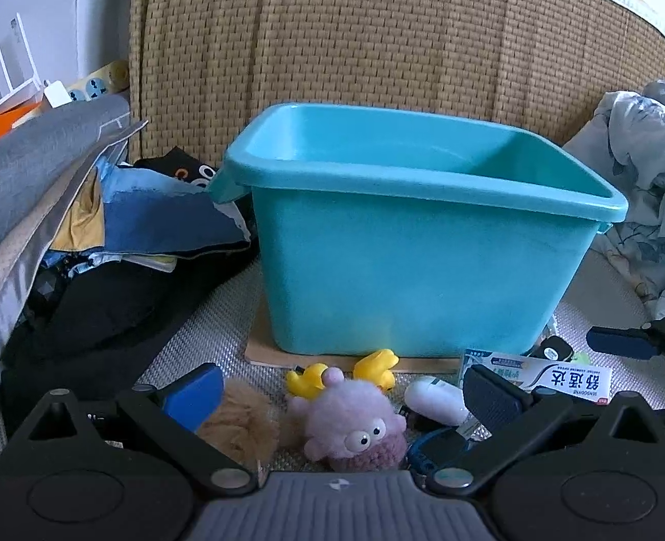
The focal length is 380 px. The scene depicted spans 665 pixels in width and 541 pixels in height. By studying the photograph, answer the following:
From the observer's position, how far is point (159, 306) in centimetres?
30.2

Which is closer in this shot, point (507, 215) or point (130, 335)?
point (507, 215)

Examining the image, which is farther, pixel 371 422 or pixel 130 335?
pixel 130 335

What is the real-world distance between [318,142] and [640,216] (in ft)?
1.23

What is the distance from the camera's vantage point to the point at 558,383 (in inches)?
9.01

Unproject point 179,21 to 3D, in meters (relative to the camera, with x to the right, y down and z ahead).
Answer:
(-0.213, -0.343, 0.414)

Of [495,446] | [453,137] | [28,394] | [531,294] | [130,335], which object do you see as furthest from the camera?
[453,137]

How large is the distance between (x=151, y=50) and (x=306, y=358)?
0.47m

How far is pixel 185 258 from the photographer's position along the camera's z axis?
0.34m

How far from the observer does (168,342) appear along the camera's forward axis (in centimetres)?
29.0

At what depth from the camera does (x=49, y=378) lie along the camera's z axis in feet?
0.62

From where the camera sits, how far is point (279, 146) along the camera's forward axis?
0.30m

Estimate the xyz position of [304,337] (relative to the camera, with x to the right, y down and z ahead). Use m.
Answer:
(-0.021, 0.048, 0.273)

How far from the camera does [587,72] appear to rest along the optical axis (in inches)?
17.65

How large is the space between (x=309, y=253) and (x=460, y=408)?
135 mm

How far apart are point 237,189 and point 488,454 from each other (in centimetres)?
22.4

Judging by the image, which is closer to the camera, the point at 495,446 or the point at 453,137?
the point at 495,446

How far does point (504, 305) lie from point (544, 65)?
0.43 metres

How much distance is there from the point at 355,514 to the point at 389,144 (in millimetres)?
332

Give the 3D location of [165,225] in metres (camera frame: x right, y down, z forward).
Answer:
(-0.160, -0.043, 0.340)

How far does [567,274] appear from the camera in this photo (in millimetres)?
232

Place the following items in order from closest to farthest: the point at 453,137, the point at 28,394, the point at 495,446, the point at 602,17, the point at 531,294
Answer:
1. the point at 495,446
2. the point at 28,394
3. the point at 531,294
4. the point at 453,137
5. the point at 602,17

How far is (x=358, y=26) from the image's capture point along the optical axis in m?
0.43
